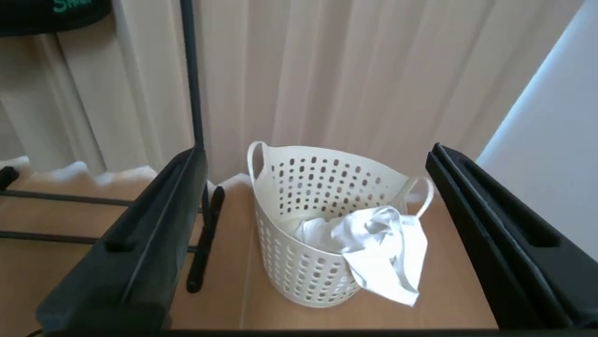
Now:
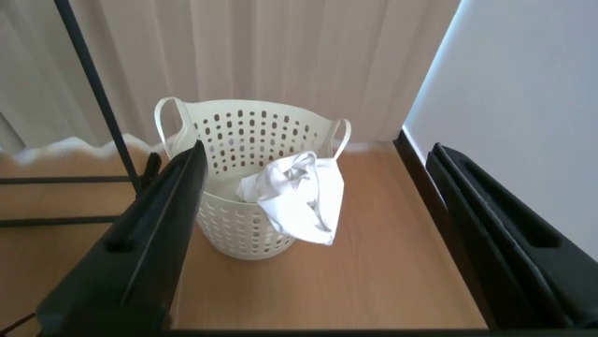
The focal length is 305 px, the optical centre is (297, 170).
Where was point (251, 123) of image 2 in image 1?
[322, 169]
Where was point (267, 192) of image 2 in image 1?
[348, 243]
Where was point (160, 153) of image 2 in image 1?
[226, 187]
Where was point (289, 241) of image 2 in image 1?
[353, 293]
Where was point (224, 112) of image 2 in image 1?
[299, 158]
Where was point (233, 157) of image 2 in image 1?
[298, 200]
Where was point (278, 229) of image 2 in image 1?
[361, 284]
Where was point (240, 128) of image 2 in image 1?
[311, 173]
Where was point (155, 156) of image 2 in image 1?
[220, 190]
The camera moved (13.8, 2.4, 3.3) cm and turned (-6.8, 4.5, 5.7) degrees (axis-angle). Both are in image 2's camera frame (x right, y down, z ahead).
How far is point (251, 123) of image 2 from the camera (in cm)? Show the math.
Same point in image 1: (322, 169)
Lens distortion: small
Corrected for the turn = (322, 169) rotated by (6.8, -4.5, -5.7) degrees = (296, 131)
Parallax in x = 296 - 251 = 45 px
Pixels from centre = 296 - 297 = -1 px
Depth = (focal length * move right - pixels from centre * move ahead) / parallax = (305 * 13.8 - (-1) * 3.3) / 45 = (4209 - (-3.3)) / 45 = 4212.3 / 45 = 93.6 cm
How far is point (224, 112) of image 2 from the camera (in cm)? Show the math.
Same point in image 1: (299, 158)
Lens distortion: small
Corrected for the turn = (299, 158) rotated by (6.8, -4.5, -5.7) degrees = (272, 122)
Parallax in x = 272 - 224 = 48 px
Pixels from centre = 272 - 297 = -25 px
Depth = (focal length * move right - pixels from centre * move ahead) / parallax = (305 * 13.8 - (-25) * 3.3) / 48 = (4209 - (-82.5)) / 48 = 4291.5 / 48 = 89.4 cm
